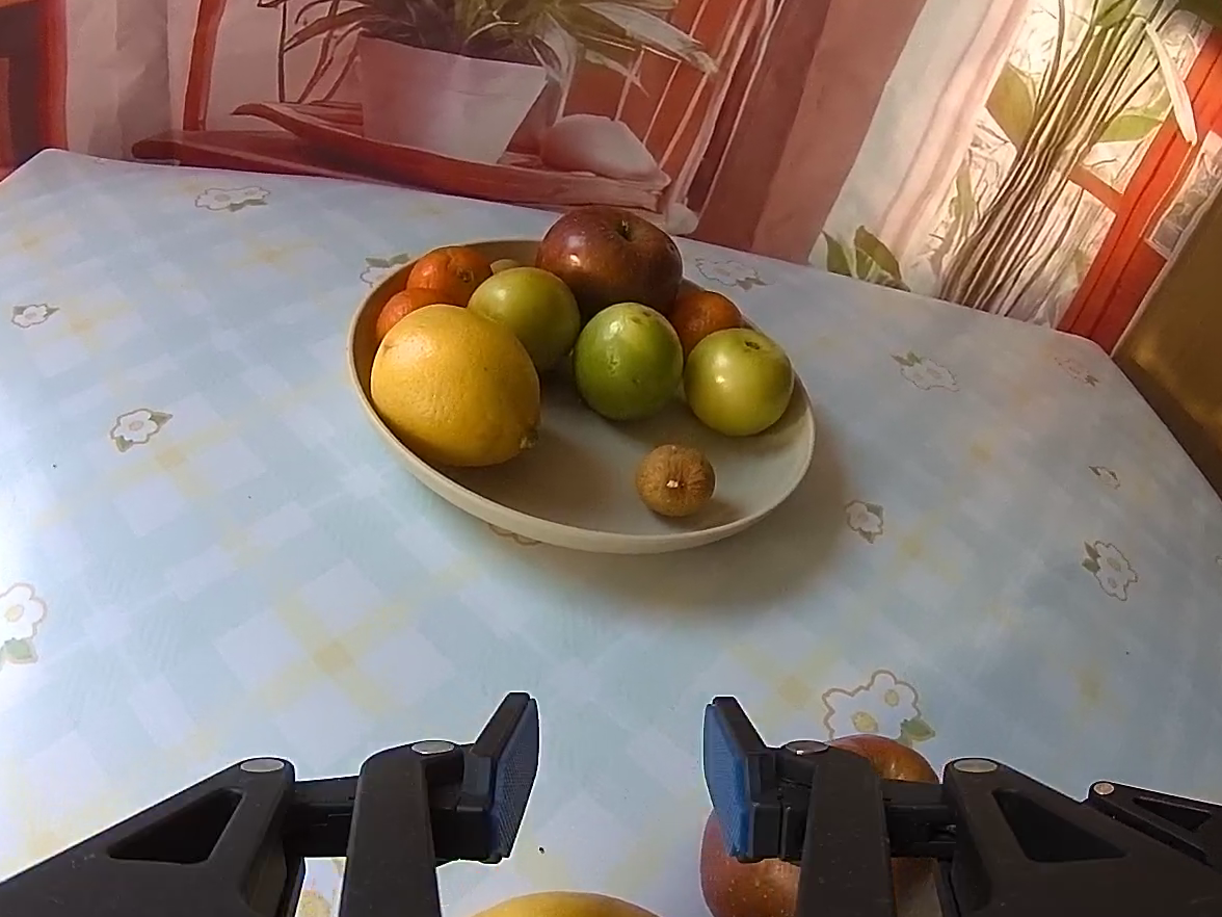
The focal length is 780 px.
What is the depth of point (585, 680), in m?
0.239
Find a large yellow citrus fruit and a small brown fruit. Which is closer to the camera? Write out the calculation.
Large yellow citrus fruit: pixel (455, 386), depth ≈ 24.3 cm
Small brown fruit: pixel (674, 475), depth ≈ 27.6 cm
Depths: 24.3 < 27.6
Closer: large yellow citrus fruit
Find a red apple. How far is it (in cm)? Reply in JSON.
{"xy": [611, 255], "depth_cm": 31.5}
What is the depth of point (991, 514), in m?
0.357
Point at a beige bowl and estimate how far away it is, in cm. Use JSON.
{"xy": [565, 494], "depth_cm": 28.2}
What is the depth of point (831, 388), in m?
0.393
